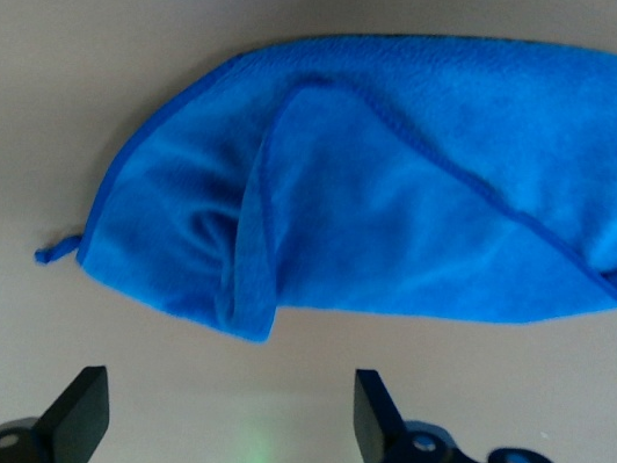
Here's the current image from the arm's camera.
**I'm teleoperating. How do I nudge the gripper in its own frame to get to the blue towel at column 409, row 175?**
78 millimeters right, 74 millimeters up and 52 millimeters forward.

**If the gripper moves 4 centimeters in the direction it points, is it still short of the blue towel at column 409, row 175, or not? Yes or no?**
Yes.

